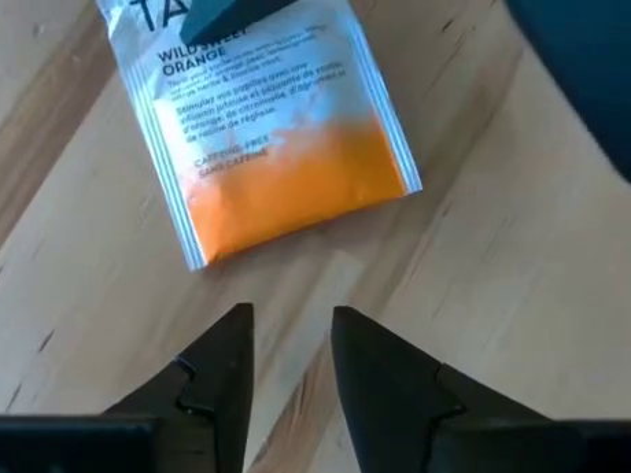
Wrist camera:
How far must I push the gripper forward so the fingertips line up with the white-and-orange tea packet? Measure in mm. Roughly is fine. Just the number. 22
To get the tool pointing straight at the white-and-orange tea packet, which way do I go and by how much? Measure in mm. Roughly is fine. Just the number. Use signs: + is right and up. (-7, 45)
